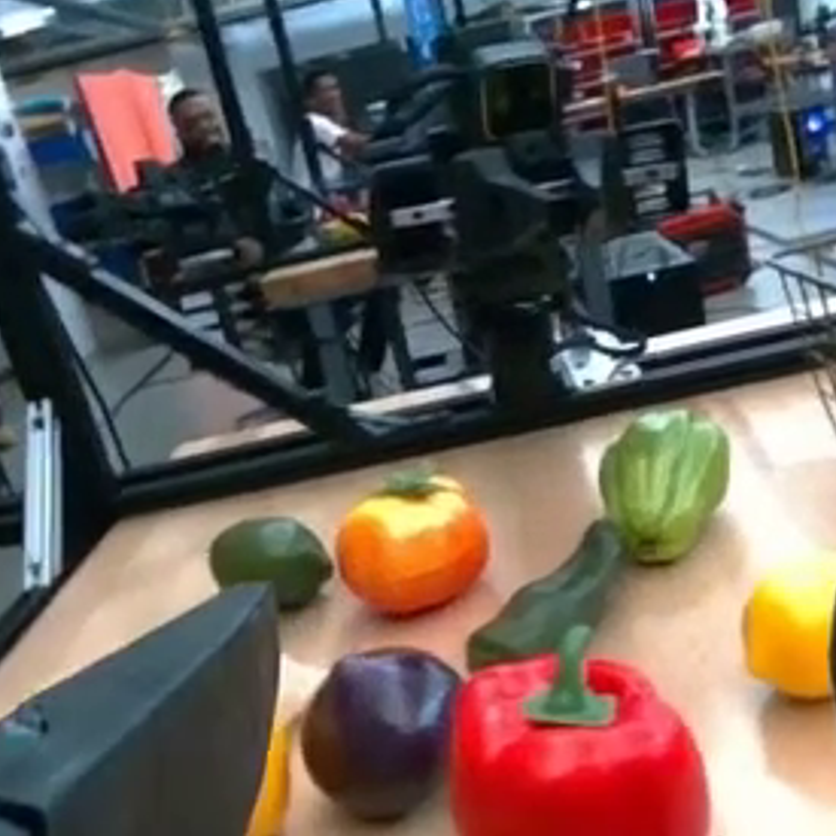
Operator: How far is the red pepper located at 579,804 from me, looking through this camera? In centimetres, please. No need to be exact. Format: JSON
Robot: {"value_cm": 28}
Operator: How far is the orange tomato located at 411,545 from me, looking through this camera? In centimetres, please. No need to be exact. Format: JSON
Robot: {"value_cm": 51}
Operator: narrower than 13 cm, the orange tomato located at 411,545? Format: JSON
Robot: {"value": true}
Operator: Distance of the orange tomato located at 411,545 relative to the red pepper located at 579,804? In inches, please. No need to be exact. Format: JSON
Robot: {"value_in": 10}
